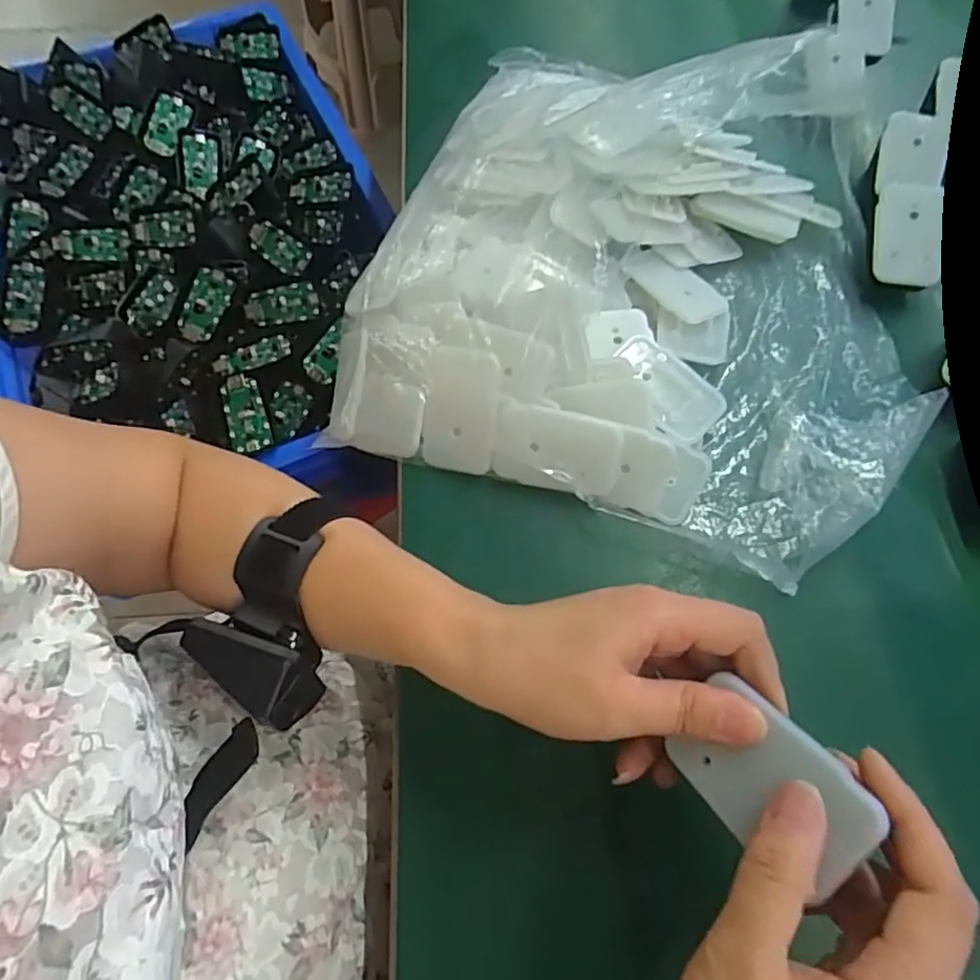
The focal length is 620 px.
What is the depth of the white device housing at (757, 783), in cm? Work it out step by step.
Edges: (707, 680), (888, 836)
True size ≈ 8.3 cm
Apparent size = √((888 − 707)² + (836 − 680)²) = 239 px
Distance from the camera = focal length × true size / apparent size = 620 × 8.3 / 239 = 21.5 cm
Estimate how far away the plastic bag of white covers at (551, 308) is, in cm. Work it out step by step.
Edges: (335, 393), (944, 393)
True size ≈ 37.8 cm
Apparent size = 944 − 335 = 609 px
Distance from the camera = focal length × true size / apparent size = 620 × 37.8 / 609 = 38.5 cm
